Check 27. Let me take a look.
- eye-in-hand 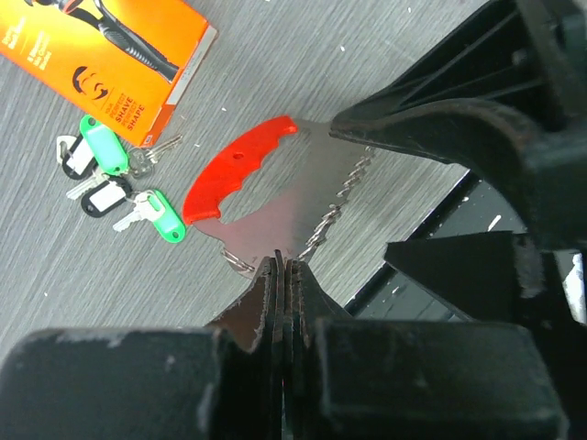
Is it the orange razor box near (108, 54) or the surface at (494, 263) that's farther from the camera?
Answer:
orange razor box near (108, 54)
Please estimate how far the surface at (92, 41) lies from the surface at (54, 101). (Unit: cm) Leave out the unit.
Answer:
6.7
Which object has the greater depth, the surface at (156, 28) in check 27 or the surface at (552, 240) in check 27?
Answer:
surface at (156, 28) in check 27
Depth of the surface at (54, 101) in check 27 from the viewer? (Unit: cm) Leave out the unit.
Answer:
27.2
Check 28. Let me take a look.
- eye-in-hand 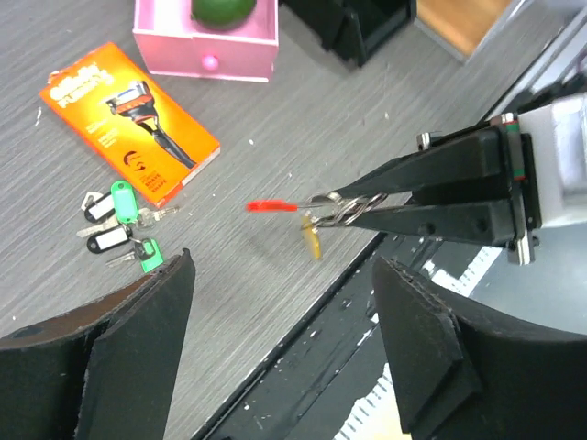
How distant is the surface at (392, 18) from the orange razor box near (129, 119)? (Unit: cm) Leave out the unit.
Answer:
34.6
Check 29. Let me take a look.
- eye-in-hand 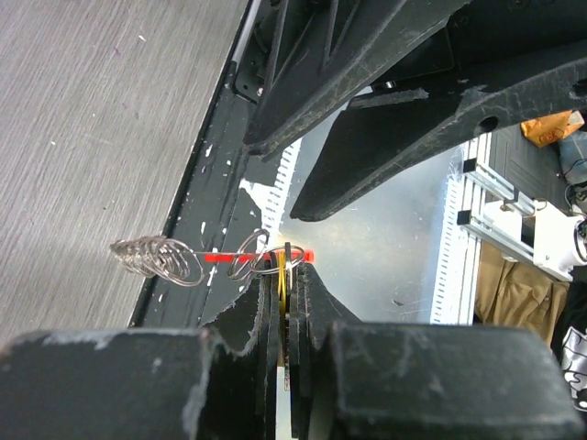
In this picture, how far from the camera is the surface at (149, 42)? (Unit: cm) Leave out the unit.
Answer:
41.2
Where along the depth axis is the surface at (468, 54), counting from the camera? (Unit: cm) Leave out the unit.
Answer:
14.2
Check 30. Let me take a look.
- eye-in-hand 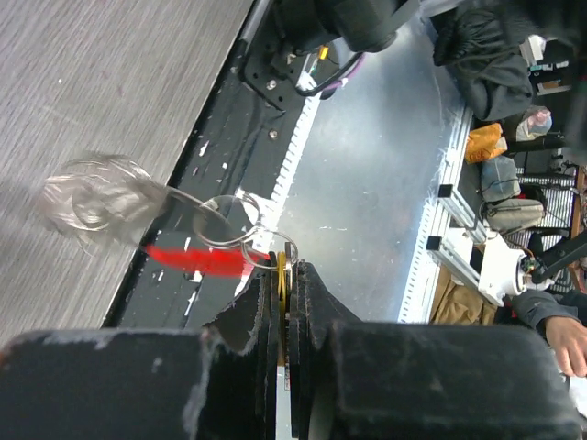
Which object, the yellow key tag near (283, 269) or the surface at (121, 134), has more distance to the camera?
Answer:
surface at (121, 134)
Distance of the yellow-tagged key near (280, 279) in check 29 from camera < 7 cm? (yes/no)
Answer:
no
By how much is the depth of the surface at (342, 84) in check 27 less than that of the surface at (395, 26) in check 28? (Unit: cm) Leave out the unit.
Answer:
21.6
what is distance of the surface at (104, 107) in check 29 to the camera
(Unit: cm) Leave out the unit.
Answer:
37.9
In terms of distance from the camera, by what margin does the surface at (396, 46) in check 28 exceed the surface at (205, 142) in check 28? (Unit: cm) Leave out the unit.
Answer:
9.8
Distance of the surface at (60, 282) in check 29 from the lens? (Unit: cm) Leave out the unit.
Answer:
34.1
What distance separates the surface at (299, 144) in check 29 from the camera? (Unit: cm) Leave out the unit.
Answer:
51.4
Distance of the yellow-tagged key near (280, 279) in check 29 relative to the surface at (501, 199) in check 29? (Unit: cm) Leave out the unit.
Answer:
81.3
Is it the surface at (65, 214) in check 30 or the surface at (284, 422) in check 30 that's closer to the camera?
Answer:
surface at (65, 214) in check 30
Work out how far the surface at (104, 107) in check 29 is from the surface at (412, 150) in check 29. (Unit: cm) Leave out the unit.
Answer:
36.1
